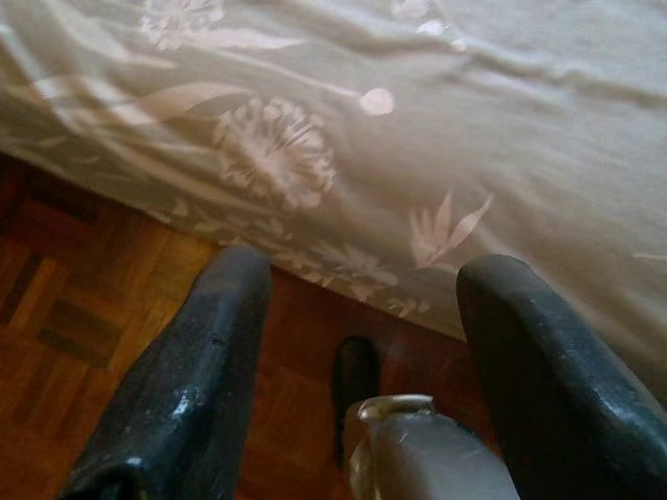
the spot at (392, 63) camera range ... 26.5 centimeters
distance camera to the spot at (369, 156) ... 26.6 centimeters
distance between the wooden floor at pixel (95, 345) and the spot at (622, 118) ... 75.0 centimeters
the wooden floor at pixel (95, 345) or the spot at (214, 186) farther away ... The wooden floor at pixel (95, 345)
